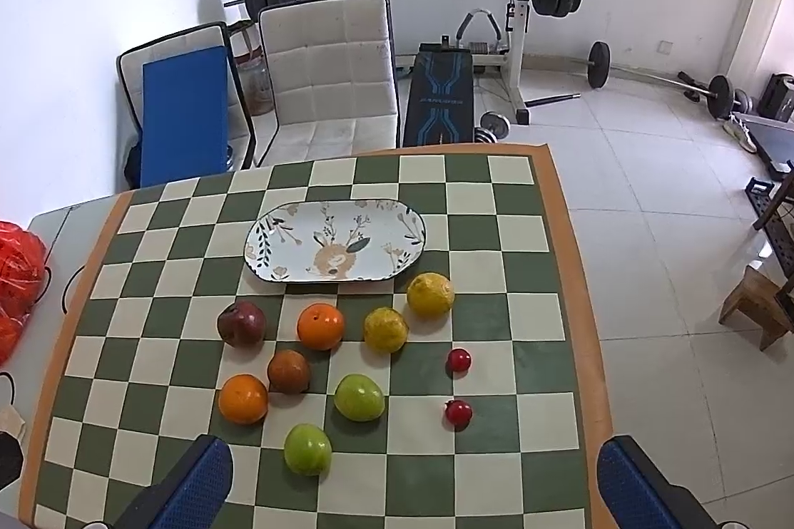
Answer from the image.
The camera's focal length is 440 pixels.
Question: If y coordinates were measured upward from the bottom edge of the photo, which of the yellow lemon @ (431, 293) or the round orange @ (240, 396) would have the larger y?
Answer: the yellow lemon

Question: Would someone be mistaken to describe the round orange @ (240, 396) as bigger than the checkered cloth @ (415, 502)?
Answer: yes

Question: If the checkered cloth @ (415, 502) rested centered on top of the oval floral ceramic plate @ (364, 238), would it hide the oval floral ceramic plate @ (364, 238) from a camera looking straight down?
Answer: yes

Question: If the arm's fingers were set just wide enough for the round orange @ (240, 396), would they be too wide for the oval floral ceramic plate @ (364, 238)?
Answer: no

